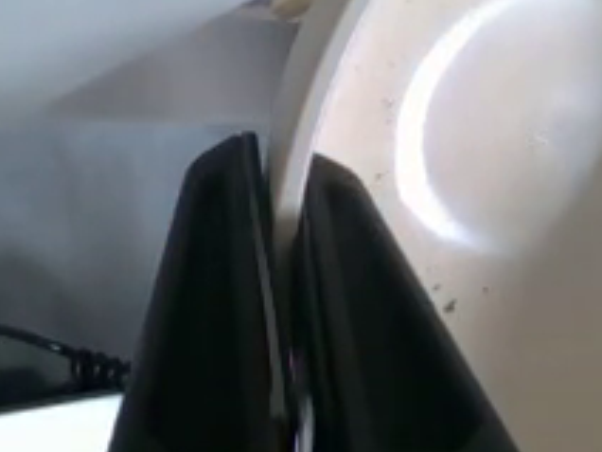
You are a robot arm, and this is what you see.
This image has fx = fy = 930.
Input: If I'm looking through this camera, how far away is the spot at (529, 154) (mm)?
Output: 170
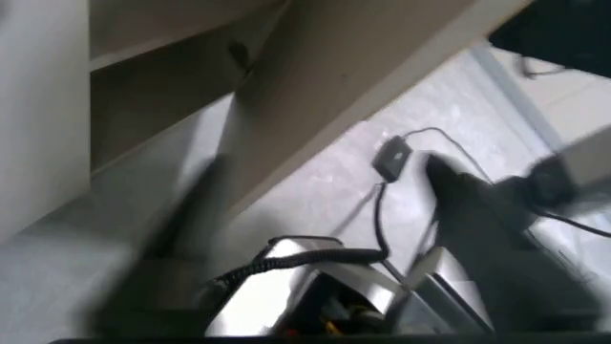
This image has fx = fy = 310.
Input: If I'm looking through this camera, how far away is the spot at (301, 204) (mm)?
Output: 934
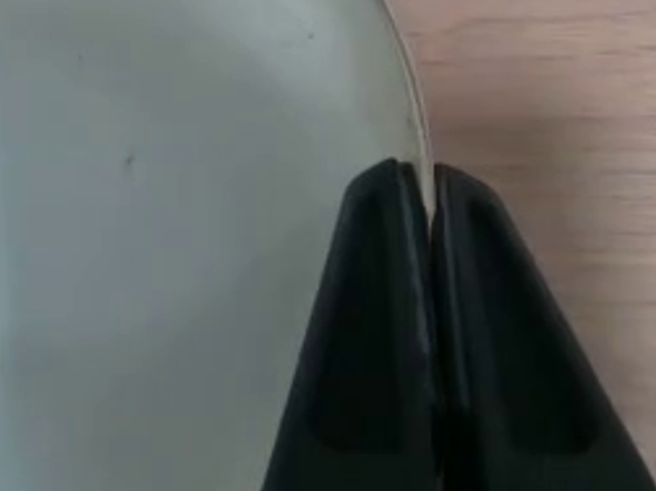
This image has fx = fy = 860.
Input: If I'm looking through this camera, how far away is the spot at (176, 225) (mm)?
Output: 155
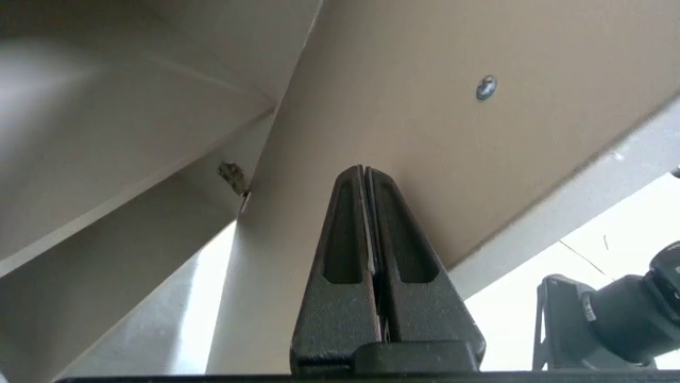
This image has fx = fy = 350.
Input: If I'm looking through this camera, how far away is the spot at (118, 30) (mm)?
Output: 433
